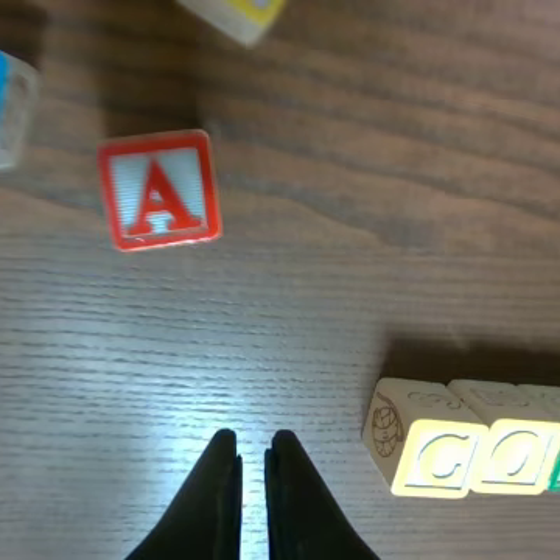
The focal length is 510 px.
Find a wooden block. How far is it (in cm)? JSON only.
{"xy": [520, 448], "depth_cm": 17.6}
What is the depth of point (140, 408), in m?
0.183
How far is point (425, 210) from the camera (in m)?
0.178
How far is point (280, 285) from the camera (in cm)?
17.8
